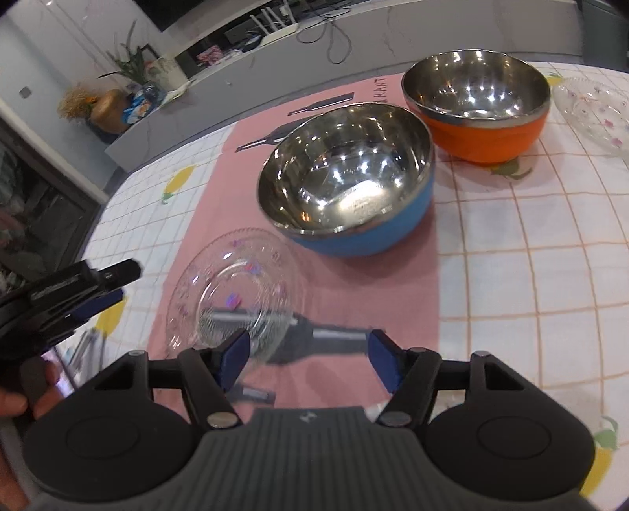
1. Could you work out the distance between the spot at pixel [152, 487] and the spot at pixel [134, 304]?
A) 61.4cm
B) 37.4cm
B) 37.4cm
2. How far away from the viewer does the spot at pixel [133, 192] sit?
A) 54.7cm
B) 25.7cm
A) 54.7cm
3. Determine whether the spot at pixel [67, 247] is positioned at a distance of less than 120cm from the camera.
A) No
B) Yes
A) No
